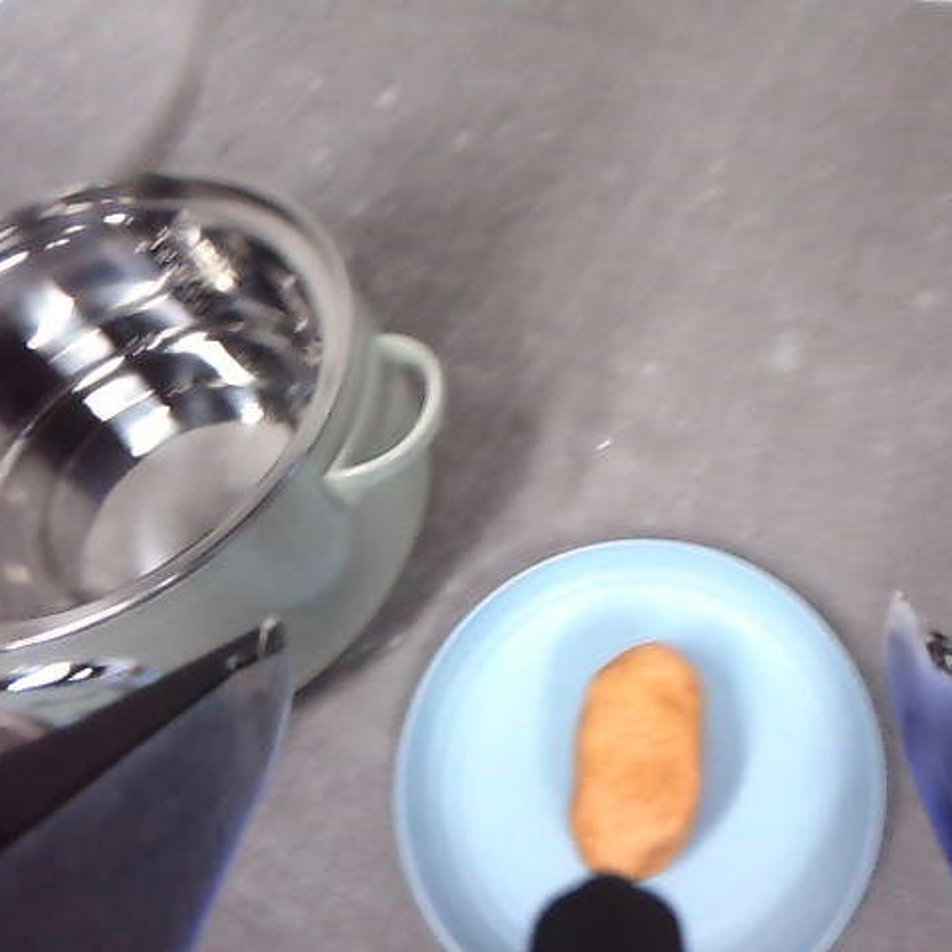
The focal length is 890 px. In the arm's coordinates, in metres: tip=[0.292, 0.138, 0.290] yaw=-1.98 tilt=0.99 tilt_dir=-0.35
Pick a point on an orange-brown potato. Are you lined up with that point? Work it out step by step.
Orange-brown potato: pixel (637, 792)
Where the gripper would land if it went straight down: (642, 934)
Gap right in the picture ~ 0.000 m
Gap up in the picture ~ 0.038 m
Picture right, in the arm's axes = (cos(yaw), sin(yaw)) = (cos(-1.98), sin(-1.98)) = (-0.398, -0.917)
Picture up, in the arm's axes = (-sin(yaw), cos(yaw)) = (0.917, -0.398)
Move = gap right * picture right + gap up * picture up = 0.000 * (-0.398, -0.917) + 0.038 * (0.917, -0.398) = (0.035, -0.015) m
Goal = tip + move = (0.292, 0.138) + (0.035, -0.015) = (0.327, 0.123) m
Length of the move = sqrt(0.035**2 + (-0.015)**2) = 0.038 m
Lined up (within 0.02 m)? 0.038 >= 0.02, so no
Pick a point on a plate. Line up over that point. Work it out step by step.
Plate: pixel (772, 871)
Where the gripper would land if it went straight down: (642, 934)
Gap right in the picture ~ 0.053 m
Gap up in the picture ~ 0.022 m
Picture right, in the arm's axes = (cos(yaw), sin(yaw)) = (cos(-1.98), sin(-1.98)) = (-0.398, -0.917)
Picture up, in the arm's axes = (-sin(yaw), cos(yaw)) = (0.917, -0.398)
Move = gap right * picture right + gap up * picture up = 0.053 * (-0.398, -0.917) + 0.022 * (0.917, -0.398) = (-0.001, -0.057) m
Goal = tip + move = (0.292, 0.138) + (-0.001, -0.057) = (0.291, 0.081) m
Length of the move = sqrt((-0.001)**2 + (-0.057)**2) = 0.057 m
Lined up before moving (within 0.02 m)? 0.057 >= 0.02, so no
